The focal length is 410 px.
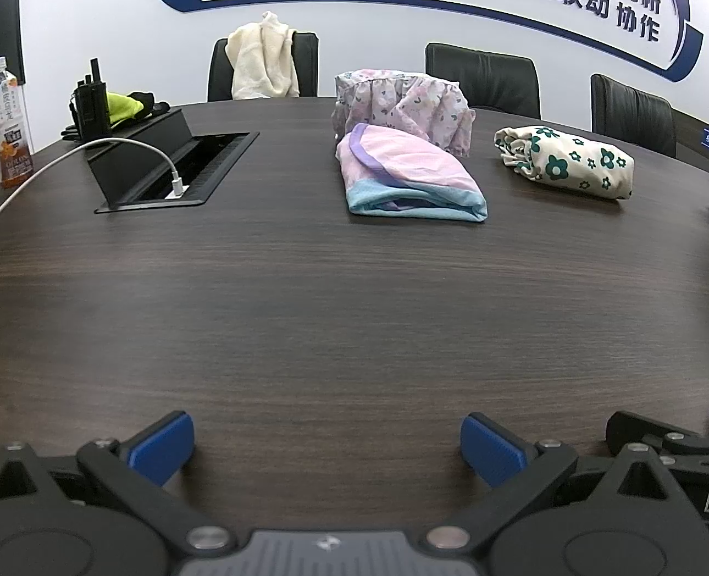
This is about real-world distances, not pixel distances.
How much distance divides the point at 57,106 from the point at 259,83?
61.39 inches

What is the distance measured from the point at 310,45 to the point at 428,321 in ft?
5.85

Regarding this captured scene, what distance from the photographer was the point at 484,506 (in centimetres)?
6.8

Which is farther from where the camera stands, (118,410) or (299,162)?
(299,162)

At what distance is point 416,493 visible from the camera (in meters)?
0.14

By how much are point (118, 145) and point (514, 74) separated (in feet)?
5.32

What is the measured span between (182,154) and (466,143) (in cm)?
37.4

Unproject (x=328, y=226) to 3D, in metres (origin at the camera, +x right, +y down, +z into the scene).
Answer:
(-0.019, -0.047, 0.314)

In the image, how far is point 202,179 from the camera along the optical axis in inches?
15.97

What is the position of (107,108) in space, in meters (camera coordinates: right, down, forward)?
(-0.431, -0.332, 0.582)

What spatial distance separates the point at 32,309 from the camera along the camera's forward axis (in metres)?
0.21

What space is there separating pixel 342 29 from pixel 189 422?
2.60 metres

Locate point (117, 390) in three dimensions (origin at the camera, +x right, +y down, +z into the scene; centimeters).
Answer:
(-11.1, 4.7, 16.4)

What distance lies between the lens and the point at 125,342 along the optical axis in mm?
193

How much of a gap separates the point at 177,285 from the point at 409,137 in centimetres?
27.9

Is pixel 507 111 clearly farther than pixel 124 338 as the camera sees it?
Yes

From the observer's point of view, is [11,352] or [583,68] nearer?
[11,352]

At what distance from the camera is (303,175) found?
415 millimetres

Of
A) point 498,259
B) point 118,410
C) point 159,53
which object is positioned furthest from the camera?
point 159,53

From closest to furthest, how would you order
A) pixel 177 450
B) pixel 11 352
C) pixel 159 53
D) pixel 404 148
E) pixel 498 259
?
pixel 177 450, pixel 11 352, pixel 498 259, pixel 404 148, pixel 159 53

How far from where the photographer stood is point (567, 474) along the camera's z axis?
80 mm

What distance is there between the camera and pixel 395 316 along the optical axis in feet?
0.73

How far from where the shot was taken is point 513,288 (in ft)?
0.83
